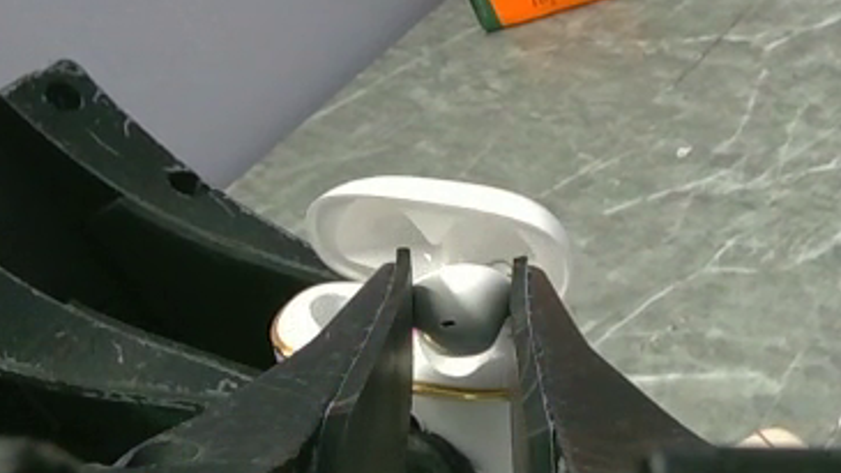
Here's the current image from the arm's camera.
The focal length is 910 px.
**Estimate how much forward motion is left before the fingertips draw level with the charging case at (443, 220). (in m)**
0.018

**How big is the sideways gap from the hand to the charging case at (443, 220), and which way? (in m) Use signs: + is left.**
0.004

